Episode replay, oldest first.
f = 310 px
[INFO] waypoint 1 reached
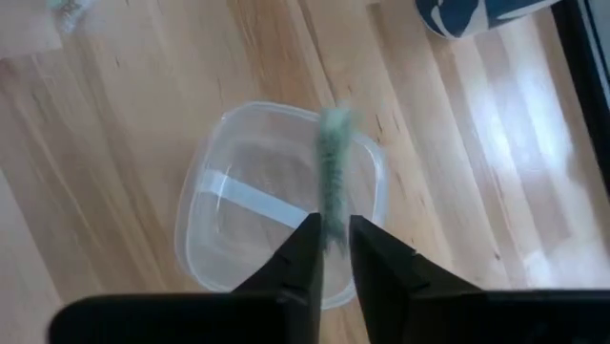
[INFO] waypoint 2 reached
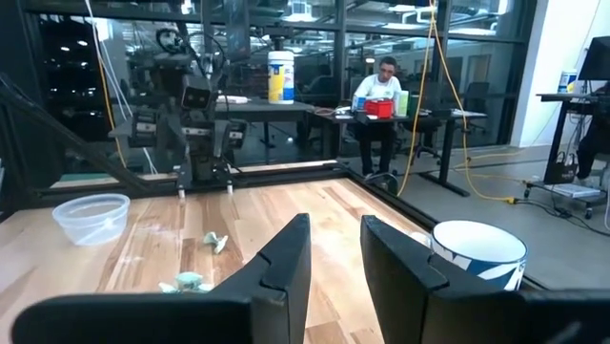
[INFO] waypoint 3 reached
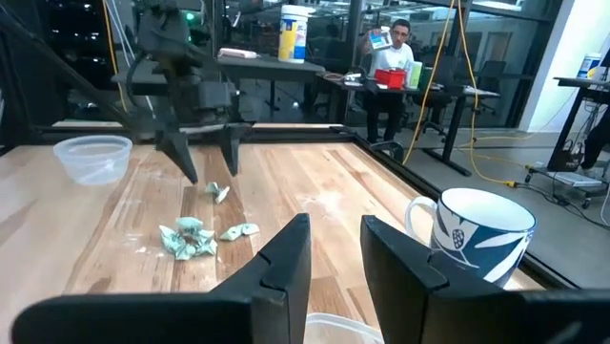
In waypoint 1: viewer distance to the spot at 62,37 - 15.3 cm
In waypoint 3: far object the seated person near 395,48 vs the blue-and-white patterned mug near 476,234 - The seated person
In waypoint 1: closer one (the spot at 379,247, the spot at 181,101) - The spot at 379,247
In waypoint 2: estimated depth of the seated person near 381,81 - 278.1 cm
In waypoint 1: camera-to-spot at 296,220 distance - 18.4 cm
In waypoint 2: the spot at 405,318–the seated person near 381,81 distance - 291.1 cm
